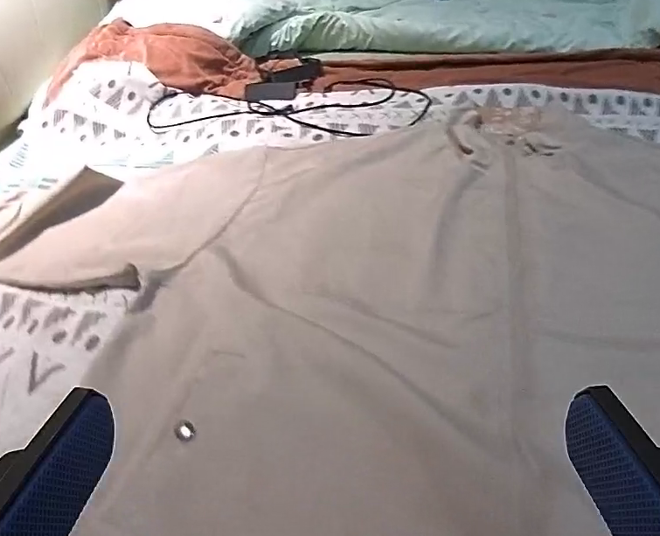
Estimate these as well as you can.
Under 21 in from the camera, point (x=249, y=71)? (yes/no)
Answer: no
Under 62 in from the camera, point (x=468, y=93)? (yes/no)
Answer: yes
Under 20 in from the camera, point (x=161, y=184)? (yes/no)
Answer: no
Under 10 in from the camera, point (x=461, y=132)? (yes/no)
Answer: no
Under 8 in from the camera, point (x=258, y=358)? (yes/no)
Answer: no
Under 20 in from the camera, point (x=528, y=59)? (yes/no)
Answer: no
